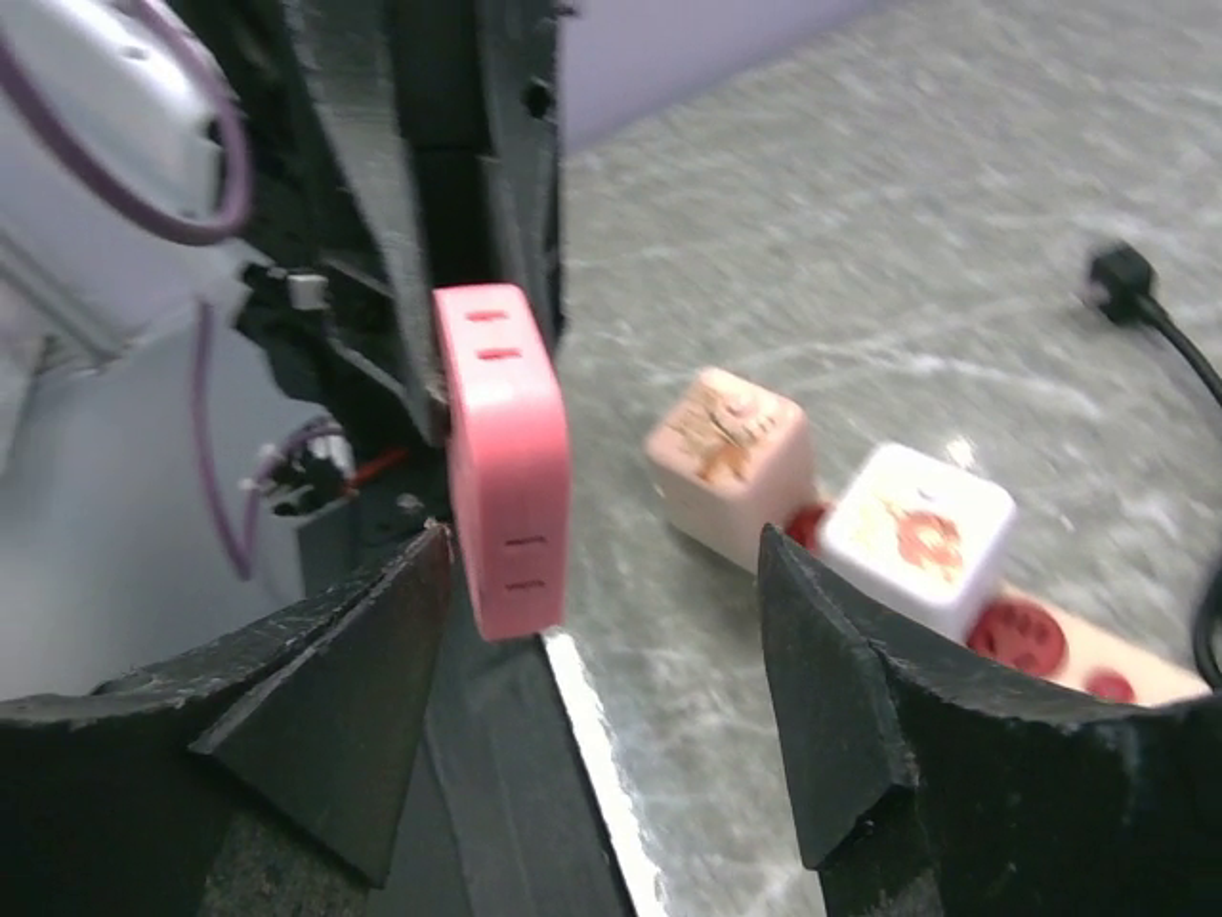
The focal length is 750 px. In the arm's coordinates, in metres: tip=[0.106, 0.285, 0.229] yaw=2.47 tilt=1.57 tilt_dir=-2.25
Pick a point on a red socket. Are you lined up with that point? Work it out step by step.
Red socket: at (1016, 635)
Spot straight below the gripper: (598, 547)
Gap right in the picture ≈ 0.112 m
Gap up in the picture ≈ 0.055 m, ignoring height (the point only appears below the landing spot because of the viewpoint)
Picture right, in the arm's axes = (cos(yaw), sin(yaw)) = (cos(2.47), sin(2.47)) = (-0.783, 0.622)
Picture up, in the arm's axes = (-sin(yaw), cos(yaw)) = (-0.622, -0.783)
Move = gap right × picture right + gap up × picture up = 0.112 × (-0.783, 0.622) + 0.055 × (-0.622, -0.783) = (-0.122, 0.027) m
New position = tip + move = (0.106, 0.285) + (-0.122, 0.027) = (-0.016, 0.312) m
Distance to move = √((-0.122)² + 0.027²) = 0.125 m
Lined up (within 0.02 m)? 0.125 ≥ 0.02, so no
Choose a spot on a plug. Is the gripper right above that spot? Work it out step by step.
Plug: at (1121, 277)
Spot straight below the gripper: (598, 547)
Gap right in the picture ≈ 0.223 m
Gap up in the picture ≈ 0.243 m
Picture right, in the arm's axes = (cos(yaw), sin(yaw)) = (cos(2.47), sin(2.47)) = (-0.783, 0.622)
Picture up, in the arm's axes = (-sin(yaw), cos(yaw)) = (-0.622, -0.783)
Move = gap right × picture right + gap up × picture up = 0.223 × (-0.783, 0.622) + 0.243 × (-0.622, -0.783) = (-0.326, -0.052) m
New position = tip + move = (0.106, 0.285) + (-0.326, -0.052) = (-0.220, 0.233) m
Distance to move = √((-0.326)² + (-0.052)²) = 0.330 m
Lined up (within 0.02 m)? 0.330 ≥ 0.02, so no
